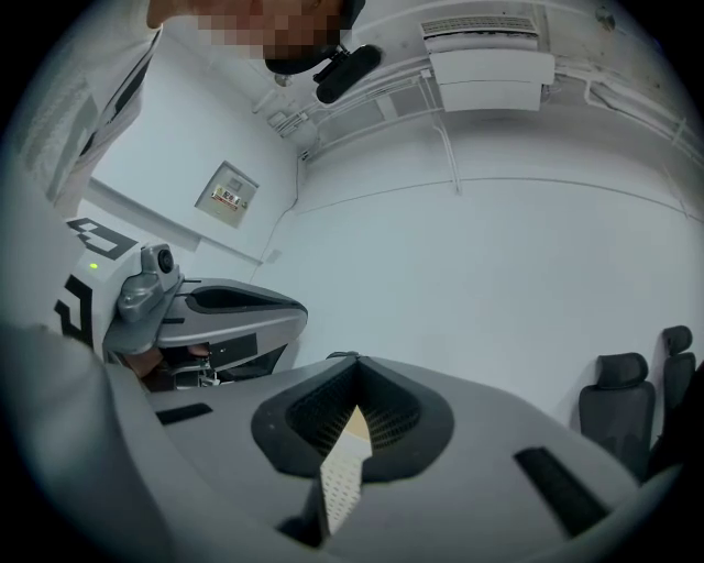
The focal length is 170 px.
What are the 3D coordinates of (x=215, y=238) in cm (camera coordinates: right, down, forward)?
(-128.2, -37.9, 125.3)

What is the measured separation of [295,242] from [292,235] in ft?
0.426

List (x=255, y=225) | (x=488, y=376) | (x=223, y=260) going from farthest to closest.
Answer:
(x=255, y=225), (x=223, y=260), (x=488, y=376)

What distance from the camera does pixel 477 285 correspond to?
0.726m

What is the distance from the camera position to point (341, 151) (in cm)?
174.6

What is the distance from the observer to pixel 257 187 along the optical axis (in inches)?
59.95

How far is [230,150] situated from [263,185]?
0.520 m

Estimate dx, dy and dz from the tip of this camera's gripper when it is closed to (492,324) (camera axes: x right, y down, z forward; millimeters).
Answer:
(663, 165, 535)

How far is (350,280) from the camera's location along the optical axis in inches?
44.78

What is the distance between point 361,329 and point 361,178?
1306 millimetres

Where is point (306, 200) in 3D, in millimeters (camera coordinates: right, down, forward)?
(-548, -906, 1777)

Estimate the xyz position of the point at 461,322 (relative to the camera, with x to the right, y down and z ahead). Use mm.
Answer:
(529, 215, 723)

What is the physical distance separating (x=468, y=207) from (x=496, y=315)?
642mm

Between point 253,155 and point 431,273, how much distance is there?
208.7 cm

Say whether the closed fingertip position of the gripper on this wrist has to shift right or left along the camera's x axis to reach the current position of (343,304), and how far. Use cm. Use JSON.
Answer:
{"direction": "left", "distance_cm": 6.1}

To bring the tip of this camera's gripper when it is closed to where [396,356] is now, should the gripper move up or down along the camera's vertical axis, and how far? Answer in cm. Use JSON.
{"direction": "down", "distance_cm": 36.5}

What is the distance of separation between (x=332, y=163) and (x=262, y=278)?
5.111 feet

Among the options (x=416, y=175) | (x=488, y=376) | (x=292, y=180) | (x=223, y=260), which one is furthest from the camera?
(x=292, y=180)

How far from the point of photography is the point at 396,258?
1.006 meters

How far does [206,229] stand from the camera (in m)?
1.180

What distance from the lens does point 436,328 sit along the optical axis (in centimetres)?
77.8

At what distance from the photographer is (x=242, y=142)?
4.163 ft

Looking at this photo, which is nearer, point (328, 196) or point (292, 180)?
point (328, 196)

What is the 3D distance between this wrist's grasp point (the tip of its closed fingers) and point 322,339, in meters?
1.090

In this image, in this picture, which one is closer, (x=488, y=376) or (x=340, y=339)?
(x=488, y=376)

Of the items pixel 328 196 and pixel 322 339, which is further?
pixel 328 196

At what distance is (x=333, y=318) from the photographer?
111.5 cm
